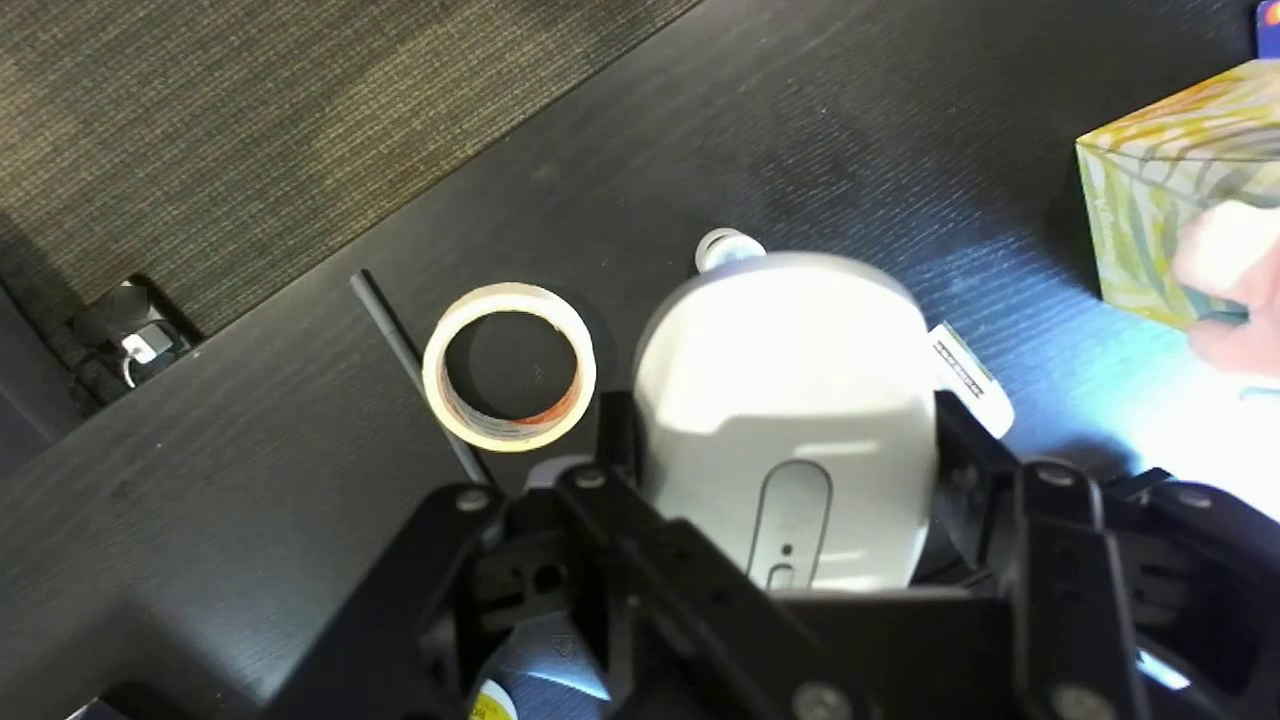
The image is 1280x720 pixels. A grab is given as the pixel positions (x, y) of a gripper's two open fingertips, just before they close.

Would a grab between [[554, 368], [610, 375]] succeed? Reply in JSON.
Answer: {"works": true}

